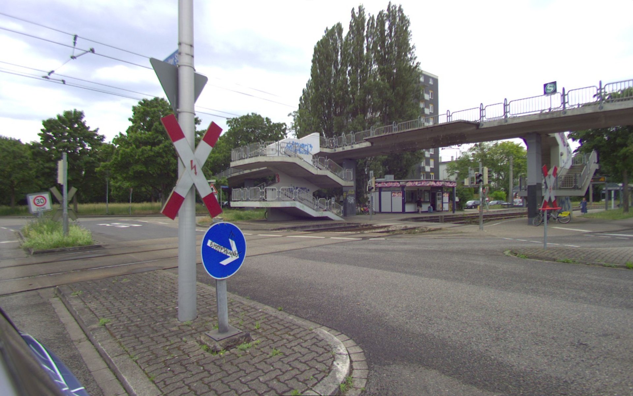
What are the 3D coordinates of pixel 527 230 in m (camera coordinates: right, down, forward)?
(9.47, 1.42, 14.39)

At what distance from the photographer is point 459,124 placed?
66.3 feet

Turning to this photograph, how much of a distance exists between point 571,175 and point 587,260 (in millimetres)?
20281

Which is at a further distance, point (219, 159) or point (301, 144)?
point (219, 159)

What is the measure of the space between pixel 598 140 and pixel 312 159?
2311 centimetres

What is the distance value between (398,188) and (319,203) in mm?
12001

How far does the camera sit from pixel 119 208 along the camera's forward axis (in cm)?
4122

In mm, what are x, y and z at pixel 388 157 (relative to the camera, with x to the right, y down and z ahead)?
(12836, -6430, 55217)

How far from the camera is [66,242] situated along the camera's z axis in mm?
10863

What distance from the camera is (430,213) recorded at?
30356mm

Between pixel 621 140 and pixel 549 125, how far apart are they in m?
14.1

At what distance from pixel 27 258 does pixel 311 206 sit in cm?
1635

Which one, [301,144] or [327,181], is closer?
[301,144]

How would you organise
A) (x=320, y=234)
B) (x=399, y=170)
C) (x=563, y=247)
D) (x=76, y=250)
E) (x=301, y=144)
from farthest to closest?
(x=399, y=170) → (x=301, y=144) → (x=320, y=234) → (x=76, y=250) → (x=563, y=247)

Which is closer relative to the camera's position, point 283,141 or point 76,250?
point 76,250

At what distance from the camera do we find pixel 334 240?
11.4 m

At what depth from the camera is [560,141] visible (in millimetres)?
22304

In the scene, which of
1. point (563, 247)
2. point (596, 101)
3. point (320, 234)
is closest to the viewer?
point (563, 247)

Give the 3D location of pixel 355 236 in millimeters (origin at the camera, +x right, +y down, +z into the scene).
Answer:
(1694, 1475, 12724)

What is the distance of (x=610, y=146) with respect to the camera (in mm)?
26303

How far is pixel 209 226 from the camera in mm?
17146

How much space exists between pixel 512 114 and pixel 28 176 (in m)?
54.5

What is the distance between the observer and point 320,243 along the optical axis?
33.6 feet
